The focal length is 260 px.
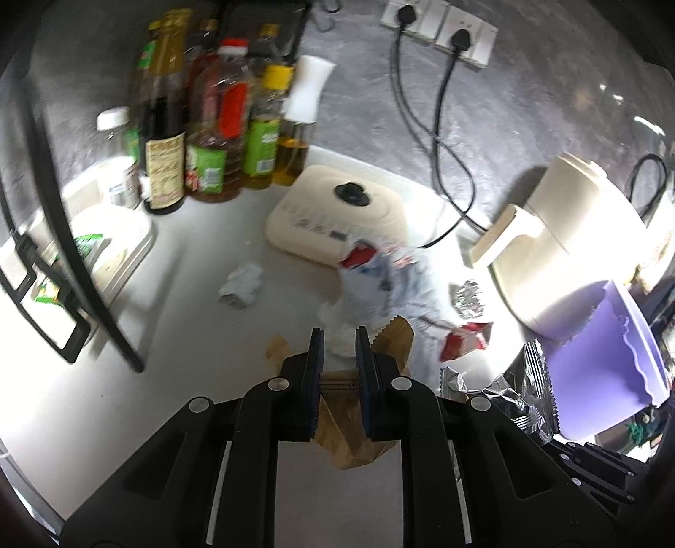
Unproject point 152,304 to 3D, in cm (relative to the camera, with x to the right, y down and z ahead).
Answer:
(-16.6, 3.0, 19.0)

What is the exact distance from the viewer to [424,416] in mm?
61

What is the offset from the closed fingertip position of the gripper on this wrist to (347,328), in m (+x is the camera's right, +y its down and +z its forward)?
(0.009, 0.011, 0.076)

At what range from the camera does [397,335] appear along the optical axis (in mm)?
119

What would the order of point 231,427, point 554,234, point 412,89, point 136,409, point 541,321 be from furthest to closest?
point 412,89, point 541,321, point 554,234, point 136,409, point 231,427

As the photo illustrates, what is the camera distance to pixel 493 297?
1.159ft

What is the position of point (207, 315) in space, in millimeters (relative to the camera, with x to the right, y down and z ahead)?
(-113, 39, 204)

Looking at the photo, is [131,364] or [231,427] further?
[131,364]

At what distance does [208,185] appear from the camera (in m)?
0.290

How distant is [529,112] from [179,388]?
601mm

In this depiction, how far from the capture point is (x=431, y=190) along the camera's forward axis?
44.1 centimetres

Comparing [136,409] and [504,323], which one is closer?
[136,409]

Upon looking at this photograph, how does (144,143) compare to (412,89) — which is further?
(412,89)

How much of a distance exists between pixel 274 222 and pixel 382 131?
0.848ft

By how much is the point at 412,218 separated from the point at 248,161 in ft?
0.951

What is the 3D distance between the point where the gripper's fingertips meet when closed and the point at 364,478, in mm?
119

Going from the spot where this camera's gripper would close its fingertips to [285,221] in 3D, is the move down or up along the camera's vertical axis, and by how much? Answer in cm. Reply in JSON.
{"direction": "up", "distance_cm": 9.0}

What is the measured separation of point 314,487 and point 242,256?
230mm

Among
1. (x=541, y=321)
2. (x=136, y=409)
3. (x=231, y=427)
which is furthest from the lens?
(x=541, y=321)

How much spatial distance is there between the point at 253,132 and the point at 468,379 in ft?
1.320

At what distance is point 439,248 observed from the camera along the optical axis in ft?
1.317

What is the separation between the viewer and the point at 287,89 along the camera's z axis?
0.959 feet

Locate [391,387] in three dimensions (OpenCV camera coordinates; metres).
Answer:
(0.018, 0.037, 0.076)

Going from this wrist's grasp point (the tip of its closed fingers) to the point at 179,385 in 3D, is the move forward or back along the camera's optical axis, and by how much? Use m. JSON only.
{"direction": "forward", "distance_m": 0.023}

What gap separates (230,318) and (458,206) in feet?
1.397

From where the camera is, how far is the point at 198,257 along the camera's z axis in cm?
24.5

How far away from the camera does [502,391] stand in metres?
0.108
